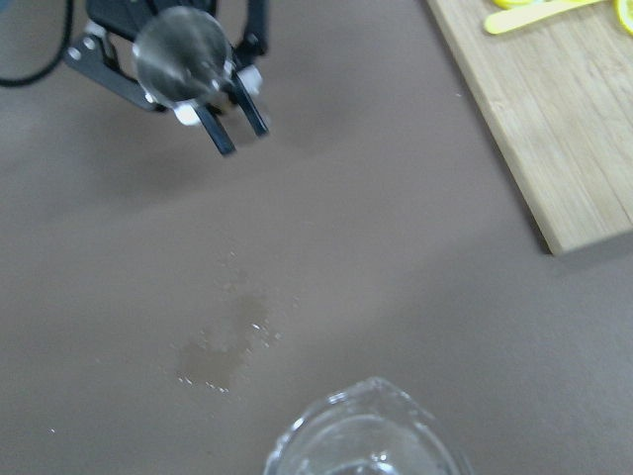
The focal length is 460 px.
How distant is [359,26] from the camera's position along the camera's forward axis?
0.468 metres

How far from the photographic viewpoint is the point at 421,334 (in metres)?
0.376

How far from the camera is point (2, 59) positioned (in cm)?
48.2

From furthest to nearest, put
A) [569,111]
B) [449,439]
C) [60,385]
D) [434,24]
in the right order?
1. [434,24]
2. [569,111]
3. [60,385]
4. [449,439]

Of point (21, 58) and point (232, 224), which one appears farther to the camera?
point (21, 58)

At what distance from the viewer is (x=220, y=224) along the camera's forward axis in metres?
0.415

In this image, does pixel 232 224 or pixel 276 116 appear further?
pixel 276 116

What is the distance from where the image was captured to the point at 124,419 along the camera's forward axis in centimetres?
37.0

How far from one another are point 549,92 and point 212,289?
1.149ft

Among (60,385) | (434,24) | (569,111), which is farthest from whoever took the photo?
(434,24)

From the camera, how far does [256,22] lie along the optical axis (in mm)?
256

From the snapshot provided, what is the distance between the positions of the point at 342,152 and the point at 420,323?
0.170m

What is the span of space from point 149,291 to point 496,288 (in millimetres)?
296

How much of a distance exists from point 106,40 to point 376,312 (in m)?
0.273

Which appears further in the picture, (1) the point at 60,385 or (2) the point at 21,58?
(2) the point at 21,58

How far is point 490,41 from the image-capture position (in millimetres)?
433

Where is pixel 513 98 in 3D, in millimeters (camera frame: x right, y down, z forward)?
(178, -125, 415)

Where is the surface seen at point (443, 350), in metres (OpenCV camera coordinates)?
(0.102, 0.093, 0.371)

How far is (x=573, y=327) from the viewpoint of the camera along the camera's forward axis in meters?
0.370

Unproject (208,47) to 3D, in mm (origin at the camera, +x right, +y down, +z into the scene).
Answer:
(-58, -99, 241)

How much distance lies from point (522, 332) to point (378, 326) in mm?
117

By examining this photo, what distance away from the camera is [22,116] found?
0.461m

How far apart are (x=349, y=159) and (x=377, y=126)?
0.044 metres
